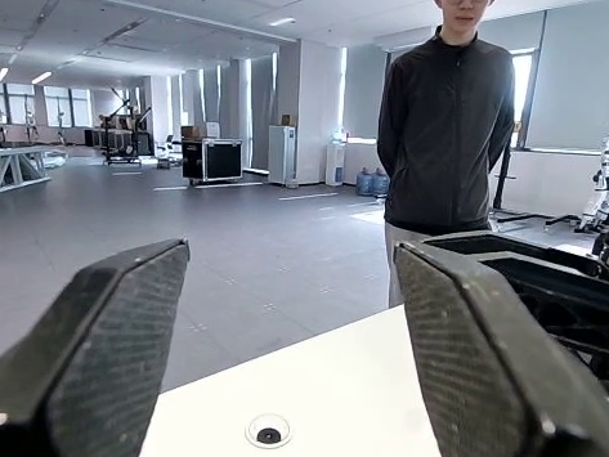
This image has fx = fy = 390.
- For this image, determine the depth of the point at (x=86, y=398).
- The point at (x=86, y=398) sits about 0.057 meters away.
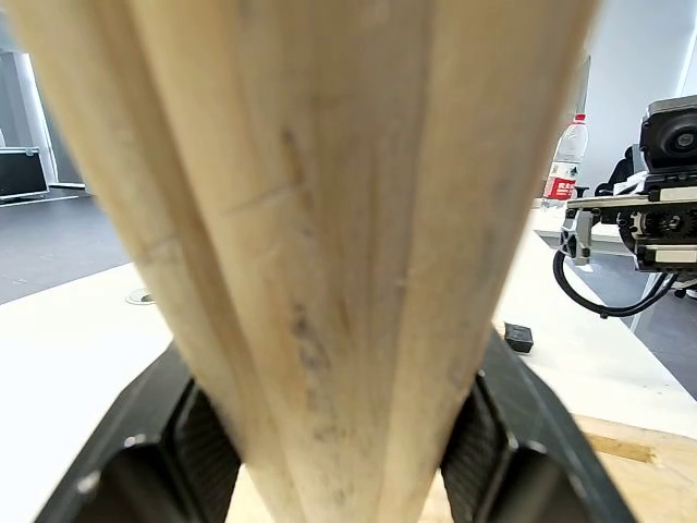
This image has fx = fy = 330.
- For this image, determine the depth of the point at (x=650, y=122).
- The point at (x=650, y=122) sits about 0.203 meters away.
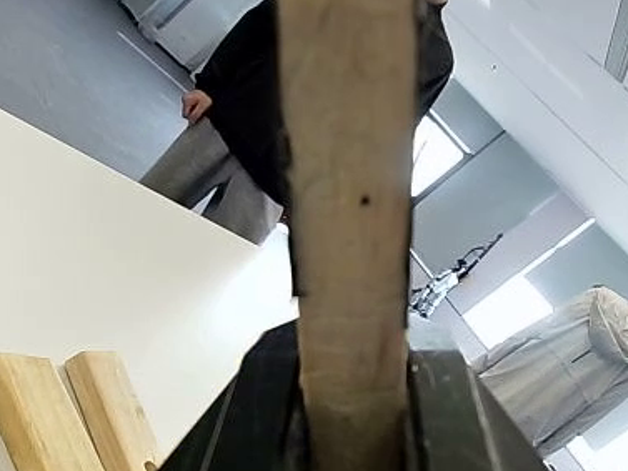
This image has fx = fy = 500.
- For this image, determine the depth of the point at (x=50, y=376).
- The point at (x=50, y=376) sits about 0.318 meters away.
